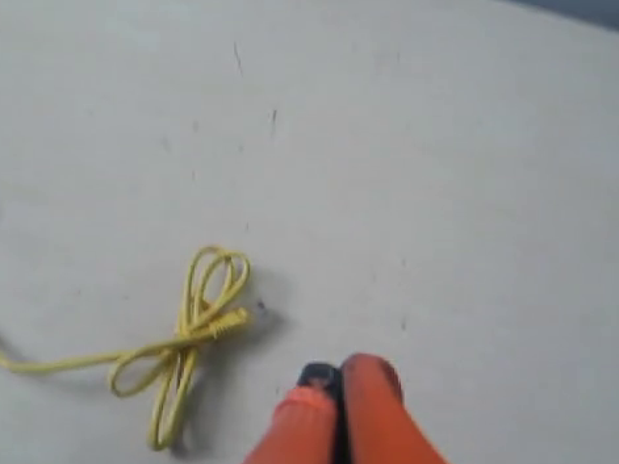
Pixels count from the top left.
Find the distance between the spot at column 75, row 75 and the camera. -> 0.500 meters, roughly.
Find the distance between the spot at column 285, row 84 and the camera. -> 0.520 meters, roughly.
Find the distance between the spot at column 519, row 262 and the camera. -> 0.478 meters, roughly.
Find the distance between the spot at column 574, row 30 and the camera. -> 0.583 meters, roughly.
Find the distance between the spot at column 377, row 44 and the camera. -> 0.549 meters, roughly.
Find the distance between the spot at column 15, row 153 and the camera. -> 0.467 meters, roughly.
